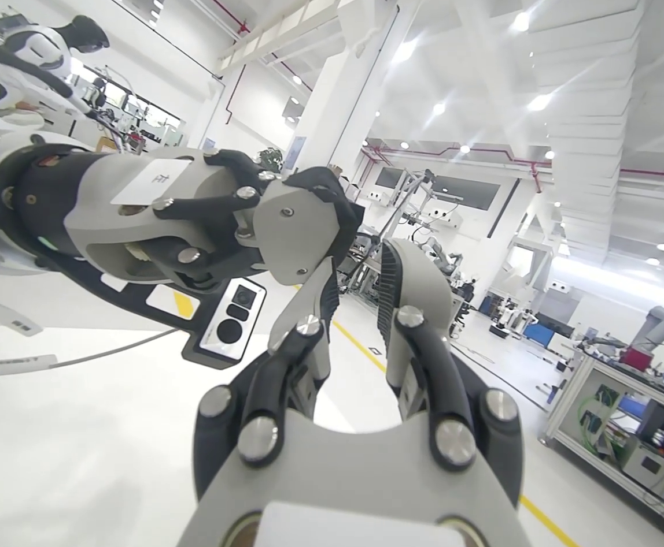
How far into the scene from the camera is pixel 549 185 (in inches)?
215.02

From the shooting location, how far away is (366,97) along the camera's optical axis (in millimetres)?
4801

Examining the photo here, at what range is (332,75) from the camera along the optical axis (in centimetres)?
457.5

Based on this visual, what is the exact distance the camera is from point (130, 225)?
0.358 ft

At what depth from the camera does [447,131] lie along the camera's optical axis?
5.798 metres

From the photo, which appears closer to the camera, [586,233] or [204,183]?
[204,183]

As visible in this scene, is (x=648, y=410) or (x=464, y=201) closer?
(x=648, y=410)

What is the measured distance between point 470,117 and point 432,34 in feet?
5.853

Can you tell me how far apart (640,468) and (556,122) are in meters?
4.930

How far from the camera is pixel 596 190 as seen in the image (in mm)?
4619

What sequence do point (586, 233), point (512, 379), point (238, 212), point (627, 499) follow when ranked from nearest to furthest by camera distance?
point (238, 212), point (627, 499), point (512, 379), point (586, 233)

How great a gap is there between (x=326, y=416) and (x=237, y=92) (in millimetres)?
8371

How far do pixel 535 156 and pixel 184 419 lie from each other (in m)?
7.207

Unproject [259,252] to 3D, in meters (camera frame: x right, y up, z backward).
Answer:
(-0.033, 0.011, -0.124)

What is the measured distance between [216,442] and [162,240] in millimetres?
85

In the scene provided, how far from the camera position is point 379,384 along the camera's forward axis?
2102 millimetres

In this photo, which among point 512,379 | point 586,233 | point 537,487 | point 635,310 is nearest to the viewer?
point 537,487

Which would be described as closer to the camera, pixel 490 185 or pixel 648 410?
pixel 648 410

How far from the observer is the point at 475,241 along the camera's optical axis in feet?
21.283

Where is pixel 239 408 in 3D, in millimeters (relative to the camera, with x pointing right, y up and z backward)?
(-24, -35, -73)

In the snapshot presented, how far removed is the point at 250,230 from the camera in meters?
0.119

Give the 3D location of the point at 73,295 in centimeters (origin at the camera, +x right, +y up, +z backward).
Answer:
(-144.2, -11.1, -163.6)

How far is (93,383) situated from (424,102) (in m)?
6.951
